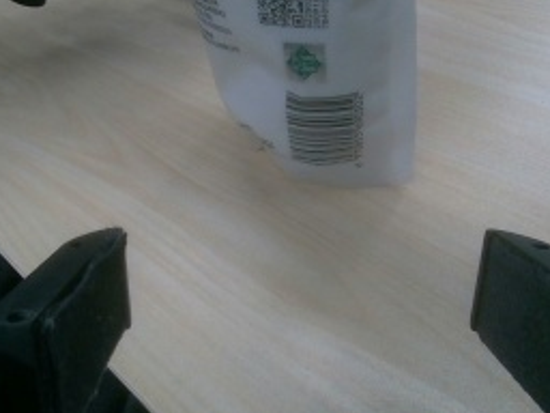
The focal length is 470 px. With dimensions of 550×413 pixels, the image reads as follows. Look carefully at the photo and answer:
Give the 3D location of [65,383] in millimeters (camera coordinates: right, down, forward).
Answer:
(-31, 26, 66)

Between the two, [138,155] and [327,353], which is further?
[138,155]

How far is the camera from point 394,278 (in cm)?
15.5

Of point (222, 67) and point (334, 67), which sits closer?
point (334, 67)

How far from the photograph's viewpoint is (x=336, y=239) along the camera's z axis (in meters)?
0.17

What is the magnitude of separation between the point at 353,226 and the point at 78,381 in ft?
0.39

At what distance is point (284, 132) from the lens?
0.17 metres

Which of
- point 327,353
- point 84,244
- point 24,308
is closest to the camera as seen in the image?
point 24,308

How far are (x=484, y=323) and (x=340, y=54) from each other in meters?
0.08

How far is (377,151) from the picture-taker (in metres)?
0.17

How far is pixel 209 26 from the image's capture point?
6.20 inches

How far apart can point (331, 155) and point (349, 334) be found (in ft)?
0.21

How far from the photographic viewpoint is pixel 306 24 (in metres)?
0.13

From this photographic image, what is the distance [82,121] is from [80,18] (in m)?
0.12

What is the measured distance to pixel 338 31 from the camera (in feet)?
0.44

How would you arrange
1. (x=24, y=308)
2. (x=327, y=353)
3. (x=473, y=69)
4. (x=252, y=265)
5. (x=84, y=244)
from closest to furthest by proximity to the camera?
(x=24, y=308), (x=84, y=244), (x=327, y=353), (x=252, y=265), (x=473, y=69)

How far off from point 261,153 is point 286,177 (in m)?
0.02

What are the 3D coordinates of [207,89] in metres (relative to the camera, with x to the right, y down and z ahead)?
(-0.035, -0.060, 0.240)

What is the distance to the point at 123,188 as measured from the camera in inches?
7.85

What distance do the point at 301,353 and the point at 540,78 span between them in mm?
167

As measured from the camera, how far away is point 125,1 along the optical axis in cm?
32.1

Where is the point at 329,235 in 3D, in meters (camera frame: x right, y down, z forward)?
(0.020, 0.011, 0.170)

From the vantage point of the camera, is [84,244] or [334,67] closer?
[84,244]
